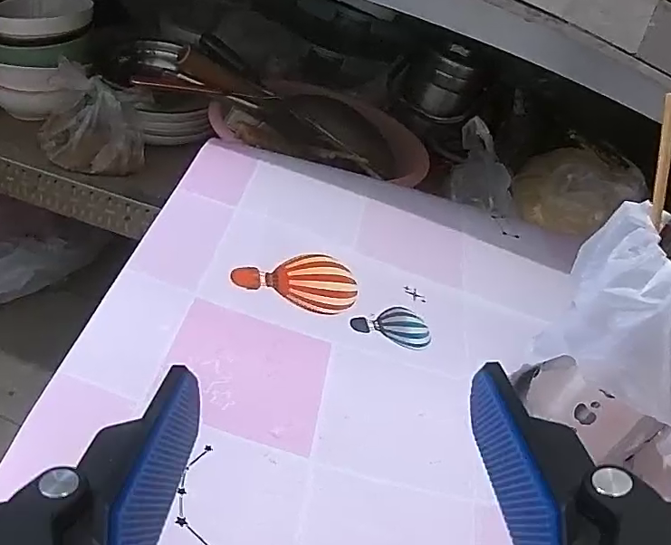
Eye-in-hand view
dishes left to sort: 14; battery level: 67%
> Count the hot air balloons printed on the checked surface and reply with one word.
Two
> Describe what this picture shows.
A two-fingered gripper with ridged blue pads is held over a pink and white checked surface printed with hot air balloons, with bowls, plates and plastic bags on a cluttered shelf behind it.
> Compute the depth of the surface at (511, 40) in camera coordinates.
424 millimeters
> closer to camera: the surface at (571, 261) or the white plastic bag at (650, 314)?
The white plastic bag at (650, 314)
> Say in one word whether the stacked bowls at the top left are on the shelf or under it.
On
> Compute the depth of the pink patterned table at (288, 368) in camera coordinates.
346 millimeters
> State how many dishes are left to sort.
There are 14 dishes left to sort.
